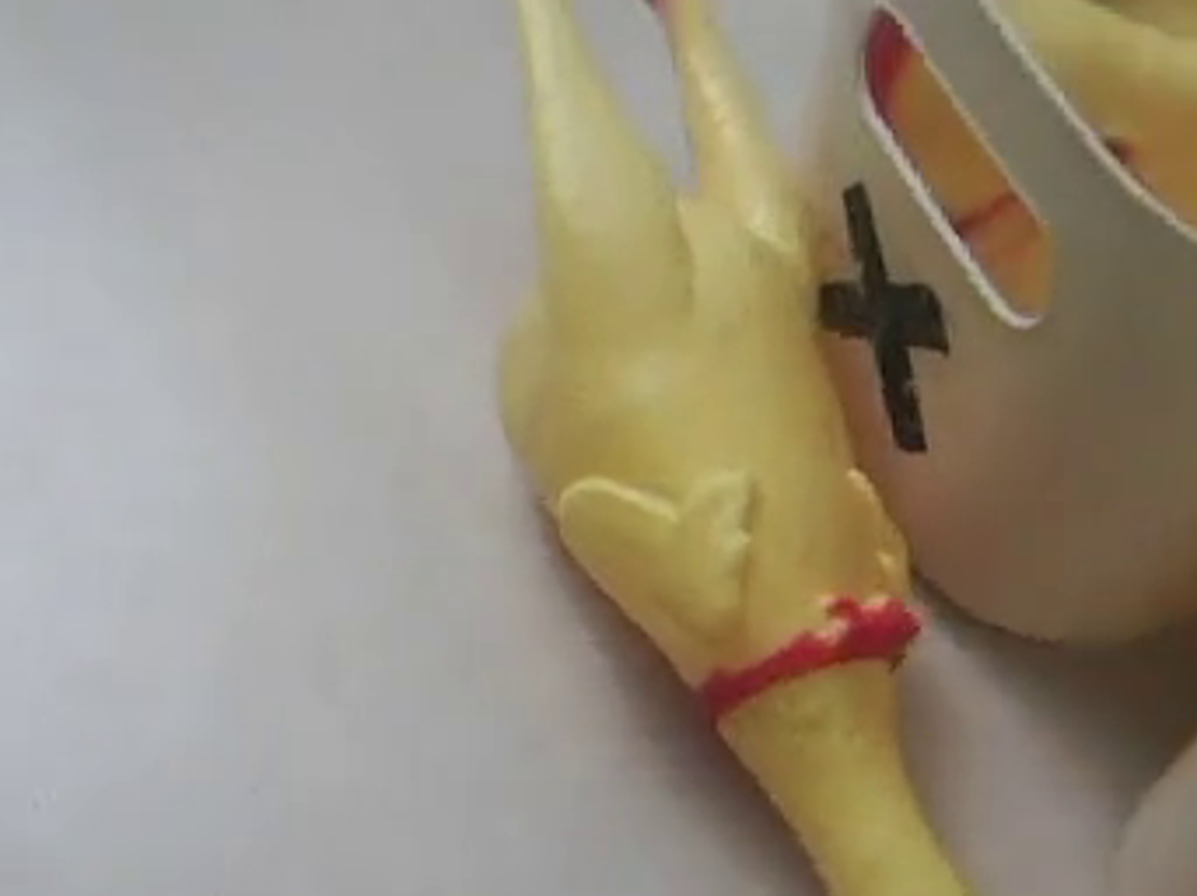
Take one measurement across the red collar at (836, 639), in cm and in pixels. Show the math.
Actual size ~ 4.8 cm
Endpoints: (700, 684), (913, 614)
Size in pixels = sqrt((913 - 700)**2 + (684 - 614)**2) = 224 px
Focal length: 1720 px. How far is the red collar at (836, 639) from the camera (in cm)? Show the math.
Distance from the camera = focal length * actual size / size in pixels = 1720 * 4.8 / 224 = 36.9 cm
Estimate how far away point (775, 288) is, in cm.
39.1
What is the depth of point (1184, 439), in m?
0.34
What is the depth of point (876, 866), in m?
0.36
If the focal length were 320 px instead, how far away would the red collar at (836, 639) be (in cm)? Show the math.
Distance from the camera = focal length * actual size / size in pixels = 320 * 4.8 / 224 = 6.9 cm
